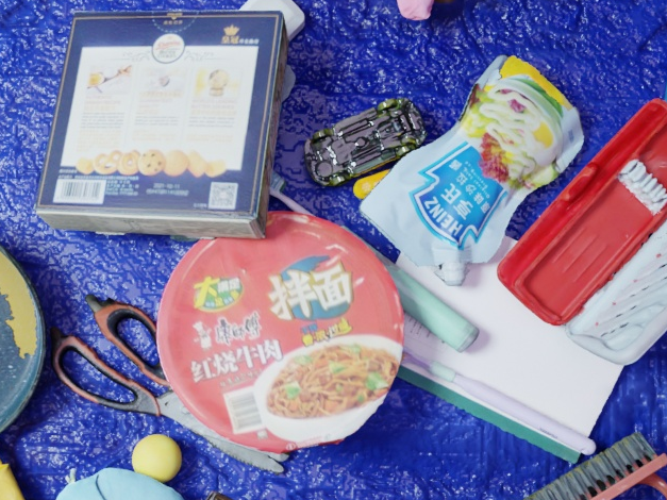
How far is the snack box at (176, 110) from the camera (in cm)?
77.9
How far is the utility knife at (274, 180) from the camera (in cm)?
82.8
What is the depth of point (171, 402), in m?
0.805
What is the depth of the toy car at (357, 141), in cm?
82.0
